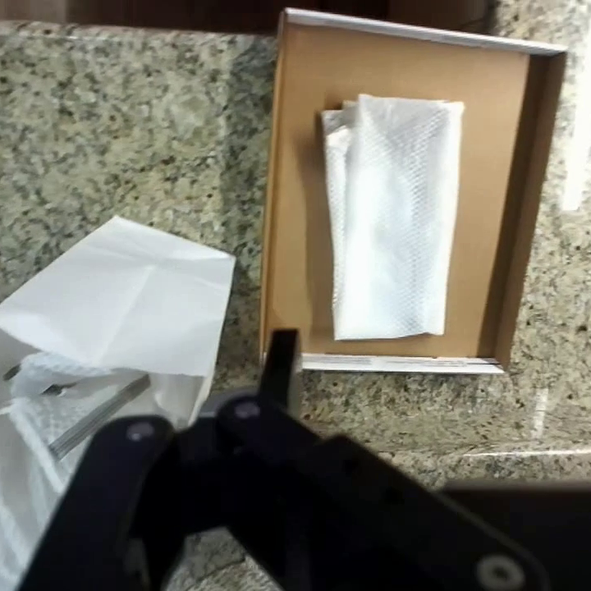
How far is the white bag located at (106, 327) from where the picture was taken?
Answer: 42.6 centimetres
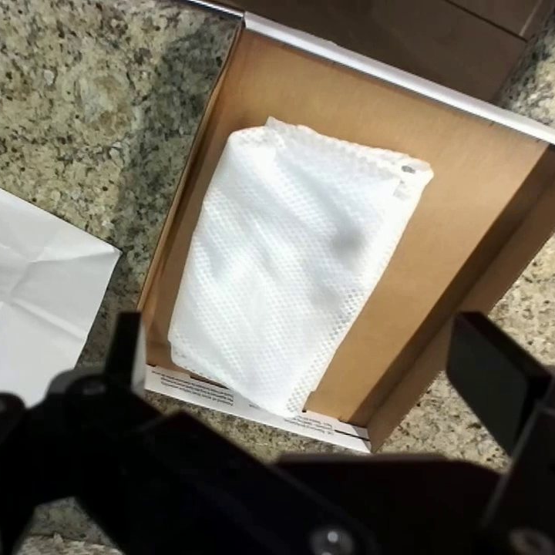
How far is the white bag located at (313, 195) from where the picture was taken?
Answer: 47.6 centimetres
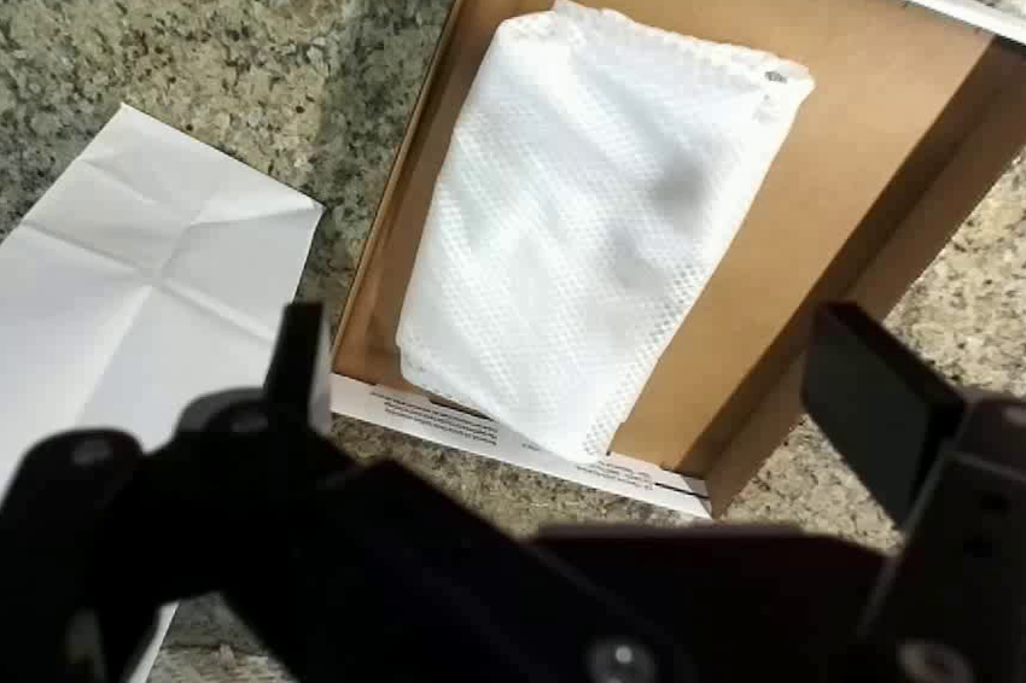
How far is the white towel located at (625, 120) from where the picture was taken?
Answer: 48.1 centimetres
